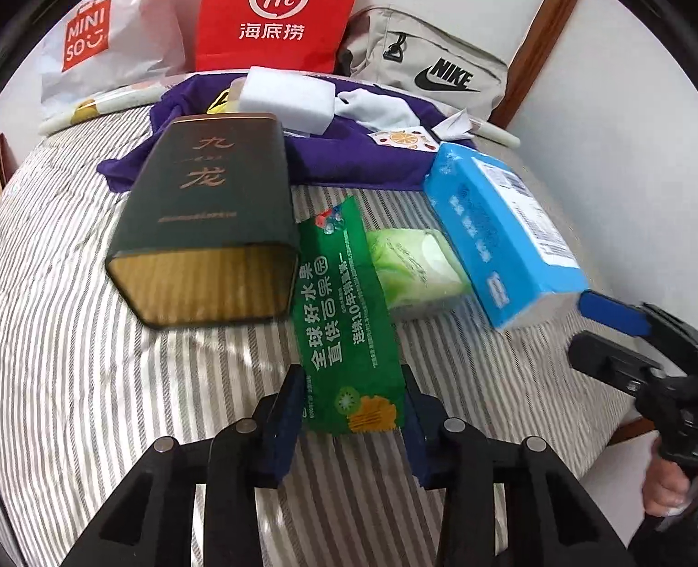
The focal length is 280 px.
Q: Which is closer to the camera if you compare the spot at pixel 421,468 and the spot at pixel 482,79? Tell me briefly.
A: The spot at pixel 421,468, it seems.
Q: depth from camera for the spot at pixel 296,88
I need it in centimeters. Tell me briefly.
A: Looks like 19.3 cm.
Q: Depth estimate for the spot at pixel 556,255, please. I need it in centimeters. Tell me briefly.
A: Close to 16.2 cm.
Q: Estimate the distance from the camera to the spot at pixel 340,443. I need it in centimeters. Tell me briefly.
A: Close to 12.0 cm.
Q: Could you estimate how far the spot at pixel 527,179 is from the camera in centimeters? Tell me briefly.
A: Looks like 42.4 cm.
